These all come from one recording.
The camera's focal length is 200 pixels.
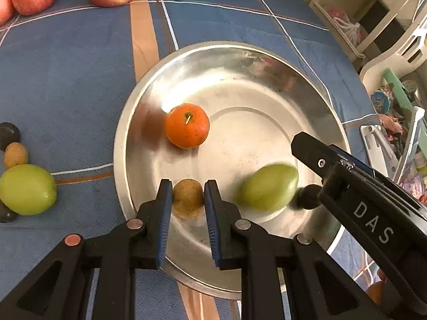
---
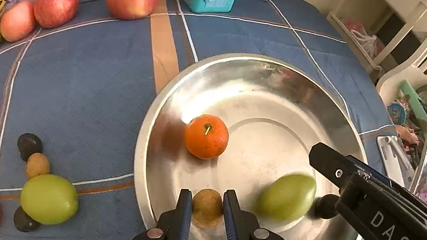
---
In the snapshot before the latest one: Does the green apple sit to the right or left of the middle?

Left.

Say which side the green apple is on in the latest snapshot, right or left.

Left.

